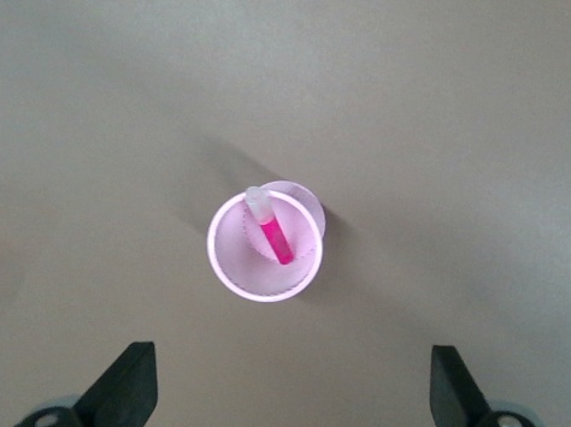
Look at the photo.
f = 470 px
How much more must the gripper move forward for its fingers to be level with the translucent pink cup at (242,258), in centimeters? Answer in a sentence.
The gripper's remaining advance to be level with the translucent pink cup at (242,258) is 25.8 centimeters.

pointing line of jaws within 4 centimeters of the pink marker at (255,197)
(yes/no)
No

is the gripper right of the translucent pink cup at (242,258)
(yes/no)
Yes

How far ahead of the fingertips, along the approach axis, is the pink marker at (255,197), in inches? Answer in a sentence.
Looking down the gripper's axis, the fingertips are behind the pink marker at (255,197) by 7.3 inches.

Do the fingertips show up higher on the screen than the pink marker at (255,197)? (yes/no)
No.

